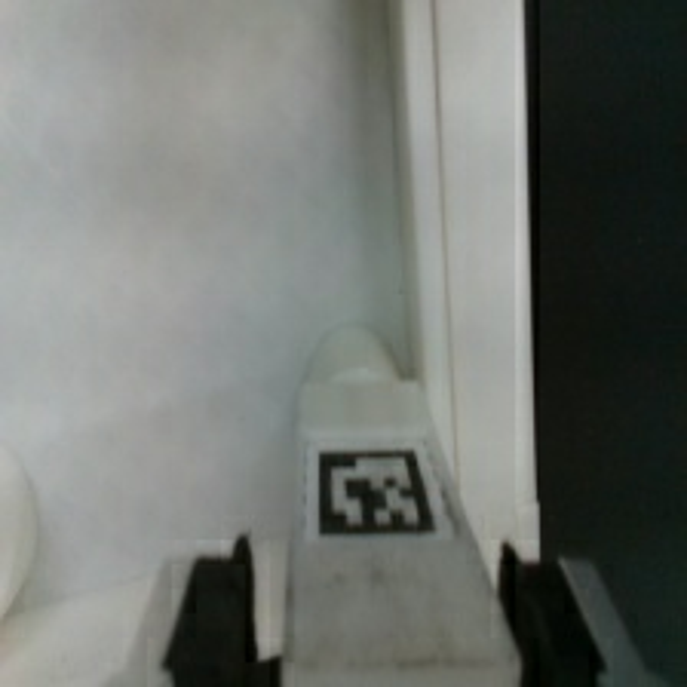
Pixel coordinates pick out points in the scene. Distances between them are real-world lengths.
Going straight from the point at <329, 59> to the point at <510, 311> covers 0.062 meters.
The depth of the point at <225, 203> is 0.139 meters.
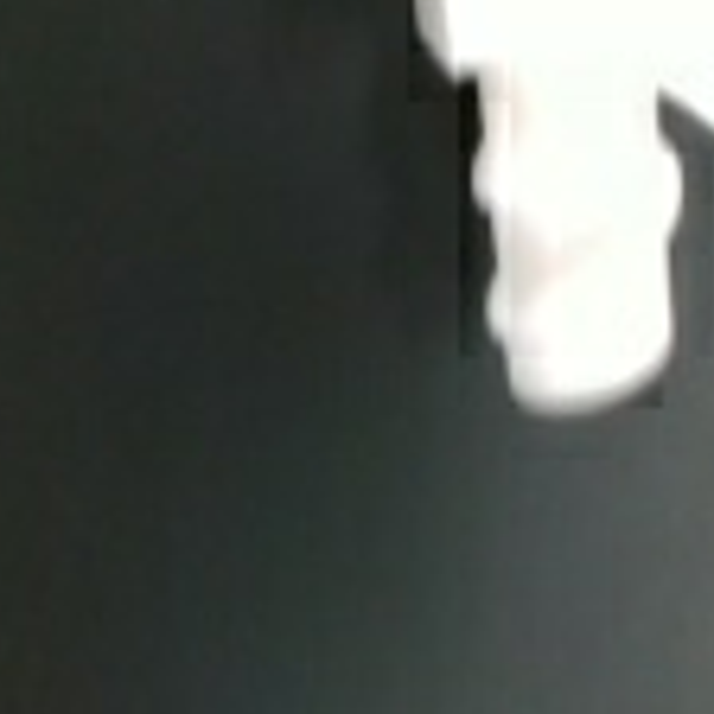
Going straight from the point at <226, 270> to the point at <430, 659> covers 0.045 meters.
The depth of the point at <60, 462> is 0.144 meters.
